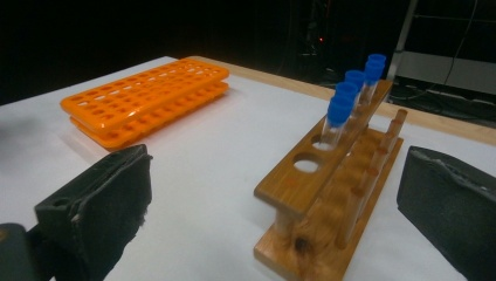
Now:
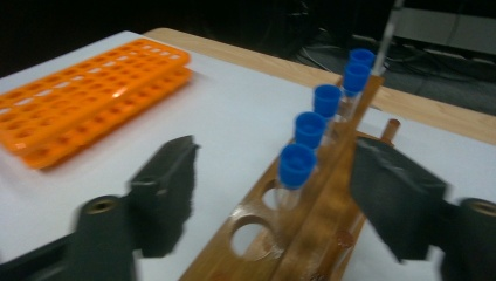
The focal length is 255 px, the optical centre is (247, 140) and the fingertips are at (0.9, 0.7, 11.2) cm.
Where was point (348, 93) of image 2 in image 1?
[368, 81]
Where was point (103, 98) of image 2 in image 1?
[162, 97]
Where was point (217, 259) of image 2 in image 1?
[286, 170]
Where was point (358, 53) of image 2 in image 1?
[374, 56]
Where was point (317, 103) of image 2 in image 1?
[348, 79]
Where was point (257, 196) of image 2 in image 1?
[307, 142]
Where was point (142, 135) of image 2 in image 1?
[189, 129]
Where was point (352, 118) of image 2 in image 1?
[370, 104]
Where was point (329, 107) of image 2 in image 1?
[357, 83]
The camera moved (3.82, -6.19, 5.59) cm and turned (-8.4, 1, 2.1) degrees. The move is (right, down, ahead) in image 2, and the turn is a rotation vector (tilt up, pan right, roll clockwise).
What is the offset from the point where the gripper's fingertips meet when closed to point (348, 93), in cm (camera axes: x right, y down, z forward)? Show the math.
Match in image 1: (368, 81)
Lens distortion: small
Corrected for the turn = (368, 81) rotated by (8.4, -1, -2.1) degrees = (365, 36)
Disparity in y = 36 - 93 = -57 px
Pixels from centre = 36 - 140 = -104 px
Depth = (focal length * move down - pixels from centre * move ahead) / disparity = (255 * (-6.19) - (-104) * 5.59) / (-57) = (-1578.45 - (-581.36)) / (-57) = -997.09 / (-57) = 17.5 cm
Right of the camera = (x - centre x) * depth / focal length = (348 - 247) * 17.5 / 255 = 6.9 cm
Down from the camera = (y - centre y) * depth / focal length = (93 - 140) * 17.5 / 255 = -3.2 cm
Offset = (right, down, depth) - fingertips = (6.9, -3.2, 17.5) - (0.9, 0.7, 11.2) = (6.0, -3.9, 6.3) cm
Between the fingers? no
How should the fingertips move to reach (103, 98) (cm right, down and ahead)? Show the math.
Match in image 1: (162, 97)
Lens distortion: small
Corrected for the turn = (162, 97) rotated by (8.4, -1, -2.1) degrees = (152, 60)
Disparity in x = 152 - 103 = 49 px
Pixels from centre = 152 - 247 = -95 px
Depth = (focal length * move right - pixels from centre * move ahead) / disparity = (255 * 3.82 - (-95) * 5.59) / 49 = (974.1 - (-531.05)) / 49 = 1505.15 / 49 = 30.7 cm
Right of the camera = (x - centre x) * depth / focal length = (103 - 247) * 30.7 / 255 = -17.3 cm
Down from the camera = (y - centre y) * depth / focal length = (98 - 140) * 30.7 / 255 = -5.1 cm
Offset = (right, down, depth) - fingertips = (-17.3, -5.1, 30.7) - (0.9, 0.7, 11.2) = (-18.2, -5.8, 19.5) cm
Between the fingers? no
